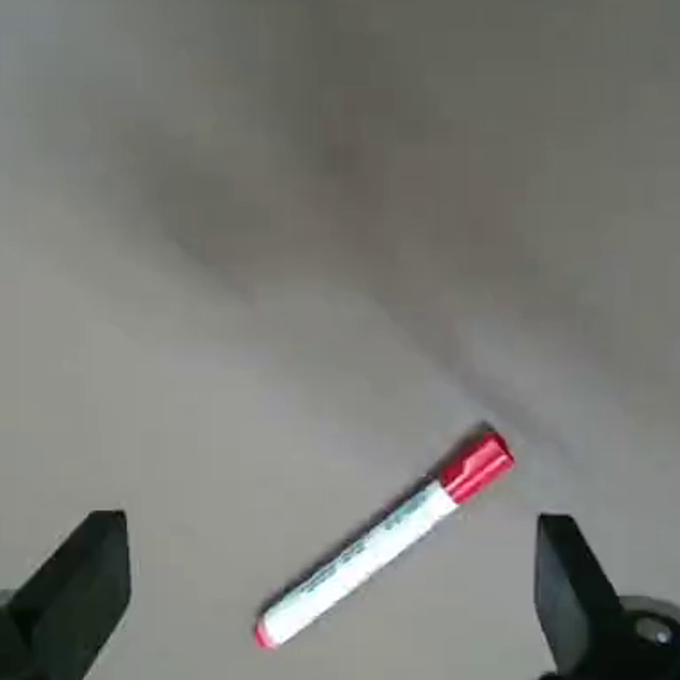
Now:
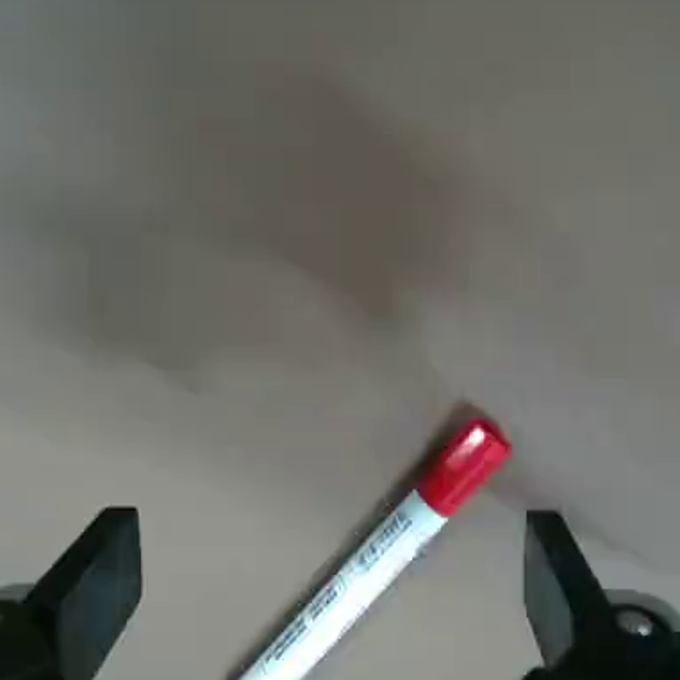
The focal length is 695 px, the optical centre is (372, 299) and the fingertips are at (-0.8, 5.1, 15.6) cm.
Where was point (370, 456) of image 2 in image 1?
[397, 444]
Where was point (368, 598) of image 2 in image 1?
[391, 555]
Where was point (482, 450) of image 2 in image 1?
[495, 458]
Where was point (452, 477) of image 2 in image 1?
[467, 475]
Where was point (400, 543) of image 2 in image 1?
[419, 518]
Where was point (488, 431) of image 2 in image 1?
[501, 444]
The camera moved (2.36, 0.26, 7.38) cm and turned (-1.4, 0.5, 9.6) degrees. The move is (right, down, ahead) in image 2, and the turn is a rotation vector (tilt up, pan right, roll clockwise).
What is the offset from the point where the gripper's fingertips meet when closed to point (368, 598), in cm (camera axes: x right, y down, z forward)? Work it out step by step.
Match in image 1: (391, 555)
Lens distortion: small
Corrected for the turn = (391, 555) rotated by (1.4, -0.5, -9.6) degrees = (425, 530)
Parallax in y = 530 - 598 = -68 px
Pixels from centre = 530 - 299 = 231 px
Depth = (focal length * move down - pixels from centre * move ahead) / parallax = (695 * 0.26 - 231 * 7.38) / (-68) = (180.7 - 1704.78) / (-68) = -1524.08 / (-68) = 22.4 cm
Right of the camera = (x - centre x) * depth / focal length = (368 - 372) * 22.4 / 695 = -0.1 cm
Down from the camera = (y - centre y) * depth / focal length = (598 - 299) * 22.4 / 695 = 9.6 cm
From the fingertips = (right, down, depth) - fingertips = (-0.1, 9.6, 22.4) - (-0.8, 5.1, 15.6) = (0.7, 4.5, 6.8) cm
If I closed now, would that point be between the fingertips? no
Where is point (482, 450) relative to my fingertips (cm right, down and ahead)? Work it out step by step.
Match in image 1: (495, 458)
Lens distortion: small
Corrected for the turn = (495, 458) rotated by (1.4, -0.5, -9.6) degrees = (511, 418)
Parallax in y = 418 - 450 = -32 px
Pixels from centre = 418 - 299 = 119 px
Depth = (focal length * move down - pixels from centre * move ahead) / parallax = (695 * 0.26 - 119 * 7.38) / (-32) = (180.7 - 878.22) / (-32) = -697.52 / (-32) = 21.8 cm
Right of the camera = (x - centre x) * depth / focal length = (482 - 372) * 21.8 / 695 = 3.5 cm
Down from the camera = (y - centre y) * depth / focal length = (450 - 299) * 21.8 / 695 = 4.7 cm
From the fingertips = (right, down, depth) - fingertips = (3.5, 4.7, 21.8) - (-0.8, 5.1, 15.6) = (4.3, -0.4, 6.2) cm
If I closed now, would that point be between the fingertips? no
